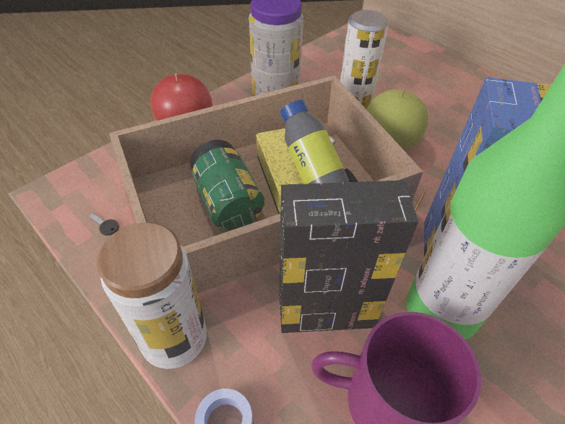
How far does the jar at <226, 185> lie from the point of view of this shot? No need to be exact.
47 centimetres
what's the real distance the jar at <226, 185> to the spot at <168, 403>
No need to be exact.
22 centimetres
Can you tell if the can at <363, 53> is more than 30 centimetres away from the camera? Write 1 for yes and 0 for no.
1
How far is it from the spot at <11, 293> over to the can at <363, 53>? No need to be exact.
145 centimetres
Distance between the spot at <251, 116> and the spot at <176, 155> please
No need to be exact.
11 centimetres
